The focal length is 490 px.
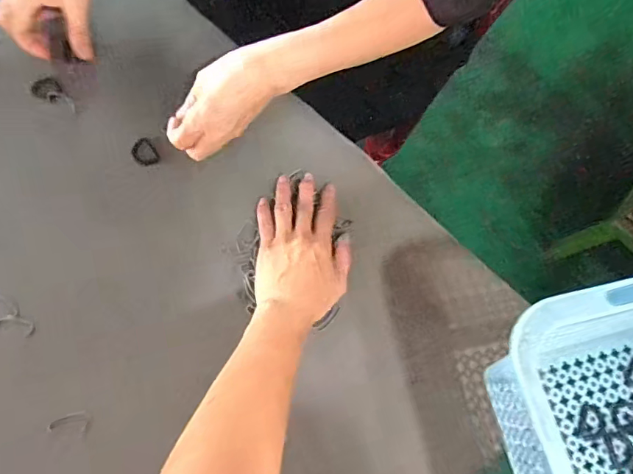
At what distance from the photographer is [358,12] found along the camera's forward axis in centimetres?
48.0

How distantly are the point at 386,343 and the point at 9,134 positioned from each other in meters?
0.428

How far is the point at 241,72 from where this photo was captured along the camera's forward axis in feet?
1.473

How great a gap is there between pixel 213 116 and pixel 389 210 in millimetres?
205

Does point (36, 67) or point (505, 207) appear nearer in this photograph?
point (36, 67)

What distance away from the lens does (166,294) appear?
0.501 meters

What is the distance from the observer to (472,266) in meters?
0.526

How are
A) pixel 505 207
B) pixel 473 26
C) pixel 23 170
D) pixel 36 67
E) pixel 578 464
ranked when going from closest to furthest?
pixel 578 464 → pixel 23 170 → pixel 36 67 → pixel 473 26 → pixel 505 207

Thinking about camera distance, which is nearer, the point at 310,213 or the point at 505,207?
the point at 310,213

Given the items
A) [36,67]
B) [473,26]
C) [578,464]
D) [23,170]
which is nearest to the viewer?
[578,464]

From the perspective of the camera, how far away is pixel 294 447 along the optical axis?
1.538 ft

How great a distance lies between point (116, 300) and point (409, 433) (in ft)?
1.033

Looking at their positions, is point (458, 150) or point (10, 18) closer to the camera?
point (10, 18)

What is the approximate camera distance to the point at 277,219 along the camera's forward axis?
47.8cm

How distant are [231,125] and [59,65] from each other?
21.8 cm

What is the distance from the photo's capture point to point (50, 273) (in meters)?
0.456

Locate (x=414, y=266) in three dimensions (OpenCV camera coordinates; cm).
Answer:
(10.5, 3.2, 52.0)

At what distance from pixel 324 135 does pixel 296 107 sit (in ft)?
0.160

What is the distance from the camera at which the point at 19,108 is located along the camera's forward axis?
0.499m

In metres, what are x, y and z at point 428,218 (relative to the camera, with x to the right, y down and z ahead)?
(0.122, -0.020, 0.531)

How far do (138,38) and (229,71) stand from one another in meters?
0.151

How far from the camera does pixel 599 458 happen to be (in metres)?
0.420

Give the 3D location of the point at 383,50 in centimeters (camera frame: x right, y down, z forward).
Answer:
(6.9, -19.1, 49.8)
